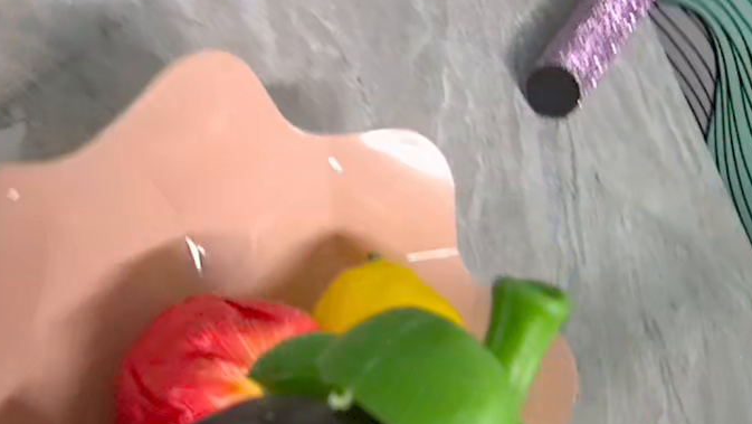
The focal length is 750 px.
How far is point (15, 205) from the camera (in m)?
0.20
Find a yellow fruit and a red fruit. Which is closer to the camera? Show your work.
Yellow fruit: pixel (354, 292), depth ≈ 26.3 cm
Red fruit: pixel (190, 357), depth ≈ 20.9 cm
Compare the depths: 20.9 < 26.3
Answer: red fruit
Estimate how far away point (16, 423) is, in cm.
21.1
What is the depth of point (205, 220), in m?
0.27
